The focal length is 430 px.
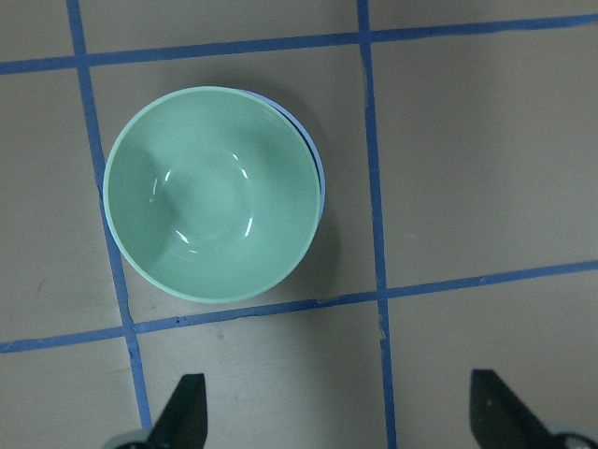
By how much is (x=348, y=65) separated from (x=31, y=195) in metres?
0.298

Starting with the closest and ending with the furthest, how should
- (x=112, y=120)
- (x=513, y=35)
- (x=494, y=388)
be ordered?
(x=494, y=388) → (x=112, y=120) → (x=513, y=35)

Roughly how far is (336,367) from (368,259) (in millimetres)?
112

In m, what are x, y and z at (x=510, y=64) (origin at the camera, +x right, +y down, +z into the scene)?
(0.192, -0.149, 0.398)

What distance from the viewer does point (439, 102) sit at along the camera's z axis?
39.7cm

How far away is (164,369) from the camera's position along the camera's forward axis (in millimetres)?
411

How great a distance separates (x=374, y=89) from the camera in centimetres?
38.9

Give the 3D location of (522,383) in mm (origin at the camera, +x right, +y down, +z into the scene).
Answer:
(232, 166, 454)

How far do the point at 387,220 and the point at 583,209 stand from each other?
0.656 ft

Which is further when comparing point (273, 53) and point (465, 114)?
point (465, 114)

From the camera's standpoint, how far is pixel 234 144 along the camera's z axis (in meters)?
0.366

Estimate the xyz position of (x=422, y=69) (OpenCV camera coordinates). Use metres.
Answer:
(0.109, -0.141, 0.390)

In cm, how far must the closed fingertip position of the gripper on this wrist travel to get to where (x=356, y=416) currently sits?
31.4

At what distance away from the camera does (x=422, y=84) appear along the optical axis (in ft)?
1.288

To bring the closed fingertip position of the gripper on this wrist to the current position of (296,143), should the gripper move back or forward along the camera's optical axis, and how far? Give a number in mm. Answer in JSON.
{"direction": "forward", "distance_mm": 165}

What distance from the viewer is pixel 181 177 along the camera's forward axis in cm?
36.8

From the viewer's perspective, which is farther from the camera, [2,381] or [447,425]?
[447,425]

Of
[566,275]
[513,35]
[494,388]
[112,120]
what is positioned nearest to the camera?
[494,388]

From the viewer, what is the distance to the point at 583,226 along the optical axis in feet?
1.418

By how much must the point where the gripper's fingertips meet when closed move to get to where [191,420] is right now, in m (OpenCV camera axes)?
(-0.045, 0.000, -0.033)

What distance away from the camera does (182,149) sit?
0.357 meters

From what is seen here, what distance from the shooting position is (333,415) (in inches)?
17.23

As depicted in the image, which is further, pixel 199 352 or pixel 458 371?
pixel 458 371

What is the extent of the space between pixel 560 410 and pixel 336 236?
31.5cm

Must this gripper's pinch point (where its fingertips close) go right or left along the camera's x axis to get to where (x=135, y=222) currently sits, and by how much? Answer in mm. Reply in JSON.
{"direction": "left", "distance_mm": 136}

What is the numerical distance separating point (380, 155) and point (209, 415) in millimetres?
300

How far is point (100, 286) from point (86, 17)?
229 millimetres
